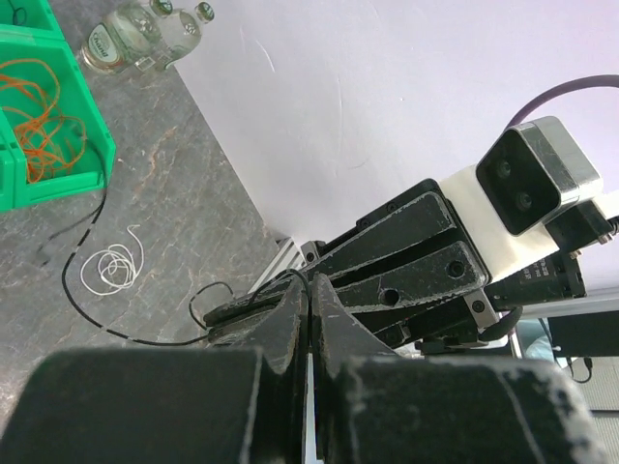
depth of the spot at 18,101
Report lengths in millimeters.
Somewhere near 474 millimeters.

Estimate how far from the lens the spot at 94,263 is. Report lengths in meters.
0.52 meters or so.

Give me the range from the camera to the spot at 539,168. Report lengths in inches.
6 inches.

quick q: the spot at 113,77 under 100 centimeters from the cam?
yes

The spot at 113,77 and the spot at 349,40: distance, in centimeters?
I'd say 40 centimeters.

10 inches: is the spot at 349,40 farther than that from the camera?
yes

